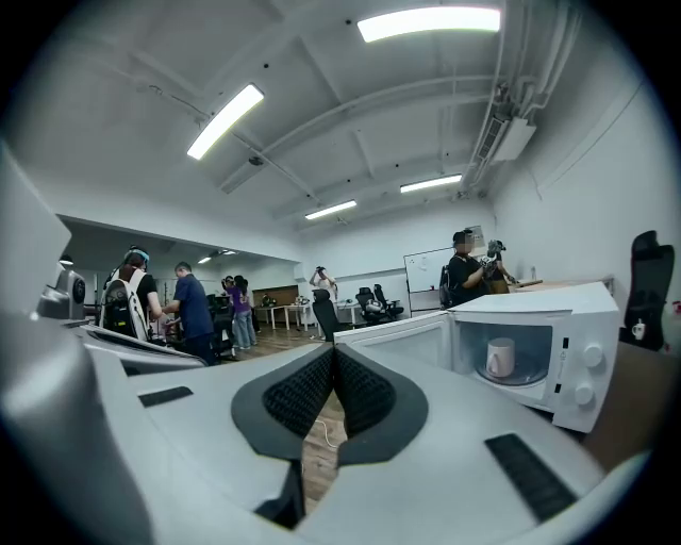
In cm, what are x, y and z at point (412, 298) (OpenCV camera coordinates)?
(182.8, 73.1, 365.0)

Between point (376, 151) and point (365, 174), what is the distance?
2.062ft

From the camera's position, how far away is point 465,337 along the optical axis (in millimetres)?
421

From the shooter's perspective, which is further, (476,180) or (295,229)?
(295,229)

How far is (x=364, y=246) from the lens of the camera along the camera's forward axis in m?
4.402

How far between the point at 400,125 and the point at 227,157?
2.983m

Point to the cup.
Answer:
(499, 358)

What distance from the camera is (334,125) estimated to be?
6.401 feet

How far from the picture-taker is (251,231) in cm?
354.4

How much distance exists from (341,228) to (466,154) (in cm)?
368.5

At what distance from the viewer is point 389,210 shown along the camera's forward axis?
13.641 feet

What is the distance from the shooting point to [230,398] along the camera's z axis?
0.040 m

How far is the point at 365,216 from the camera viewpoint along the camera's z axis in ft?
14.488

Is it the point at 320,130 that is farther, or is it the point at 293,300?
the point at 293,300

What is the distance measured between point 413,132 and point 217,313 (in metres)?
4.316

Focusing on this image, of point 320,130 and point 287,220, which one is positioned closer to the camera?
point 320,130

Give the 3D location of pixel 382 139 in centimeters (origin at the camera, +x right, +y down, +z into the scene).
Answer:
(80.5, -225.1, 233.5)

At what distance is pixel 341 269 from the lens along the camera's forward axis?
15.125 feet
